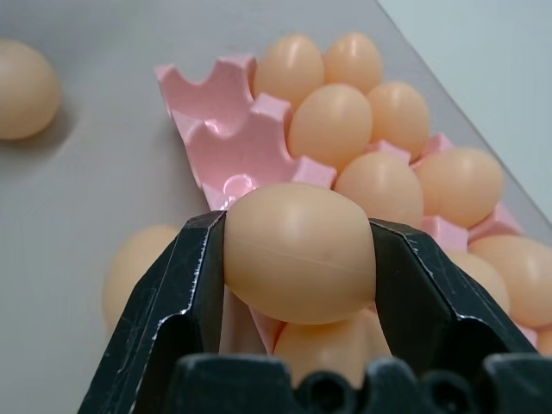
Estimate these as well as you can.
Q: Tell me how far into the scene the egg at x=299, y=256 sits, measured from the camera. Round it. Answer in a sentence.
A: The camera is 0.08 m from the egg at x=299, y=256.
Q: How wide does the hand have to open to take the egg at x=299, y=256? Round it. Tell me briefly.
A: Around 0.04 m across.
